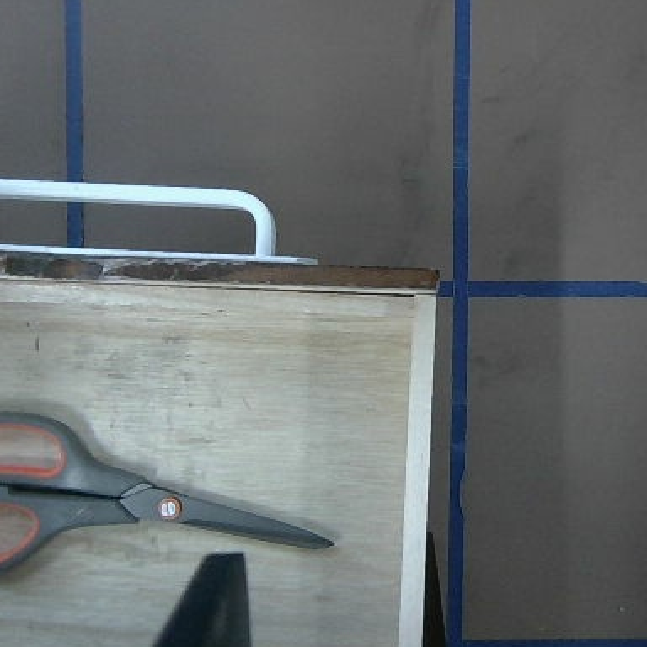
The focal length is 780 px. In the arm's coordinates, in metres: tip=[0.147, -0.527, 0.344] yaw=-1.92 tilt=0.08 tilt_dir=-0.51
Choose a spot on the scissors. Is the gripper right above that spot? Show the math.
Scissors: pixel (49, 487)
Where the gripper would land: (435, 361)
Error right in the image ≈ -0.192 m
Error up in the image ≈ -0.042 m
Image right, in the arm's axes = (cos(yaw), sin(yaw)) = (cos(-1.92), sin(-1.92)) = (-0.342, -0.940)
Image up, in the arm's axes = (-sin(yaw), cos(yaw)) = (0.940, -0.342)
Move = error right × image right + error up × image up = -0.192 × (-0.342, -0.940) + (-0.042) × (0.940, -0.342) = (0.026, 0.195) m
Target = tip + move = (0.147, -0.527) + (0.026, 0.195) = (0.173, -0.332) m
Length of the move = √(0.026² + 0.195²) = 0.197 m
Lined up (within 0.02 m)? 0.197 ≥ 0.02, so no
